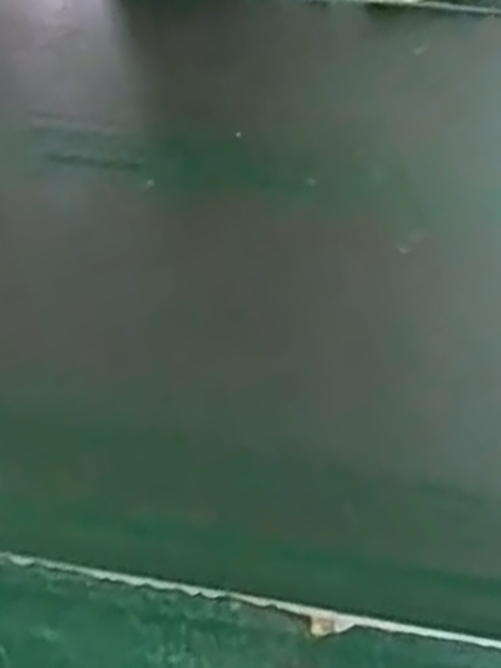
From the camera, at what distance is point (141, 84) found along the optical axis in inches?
39.63

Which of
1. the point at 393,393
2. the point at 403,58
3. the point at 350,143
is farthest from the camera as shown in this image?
the point at 403,58

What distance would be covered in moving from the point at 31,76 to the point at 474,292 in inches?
21.83

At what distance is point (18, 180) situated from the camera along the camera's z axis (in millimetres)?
931

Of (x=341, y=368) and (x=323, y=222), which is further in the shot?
(x=323, y=222)

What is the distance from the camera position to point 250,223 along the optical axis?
829 millimetres

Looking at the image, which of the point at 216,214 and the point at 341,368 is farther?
the point at 216,214

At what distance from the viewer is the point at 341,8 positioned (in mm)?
1136

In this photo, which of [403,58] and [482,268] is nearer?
[482,268]

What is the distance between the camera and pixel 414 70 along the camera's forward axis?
0.984 metres

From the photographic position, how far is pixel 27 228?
0.909m

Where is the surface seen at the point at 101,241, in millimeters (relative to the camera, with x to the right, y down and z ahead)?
(-131, -82, 875)

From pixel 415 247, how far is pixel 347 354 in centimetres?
9.9

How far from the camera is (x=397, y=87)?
950 mm

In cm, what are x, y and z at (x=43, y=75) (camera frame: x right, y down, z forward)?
(-21.7, -27.1, 102.0)

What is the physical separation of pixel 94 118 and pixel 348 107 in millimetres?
256

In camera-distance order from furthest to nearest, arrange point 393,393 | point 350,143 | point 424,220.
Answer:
point 350,143 → point 424,220 → point 393,393

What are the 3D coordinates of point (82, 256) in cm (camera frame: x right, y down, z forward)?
(-14.6, -6.9, 87.2)

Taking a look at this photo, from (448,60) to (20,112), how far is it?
450 mm

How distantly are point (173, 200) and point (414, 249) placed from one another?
24.3cm

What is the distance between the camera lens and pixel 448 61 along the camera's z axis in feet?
3.314

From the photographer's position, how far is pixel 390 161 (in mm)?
827

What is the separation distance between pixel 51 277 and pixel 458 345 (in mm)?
372
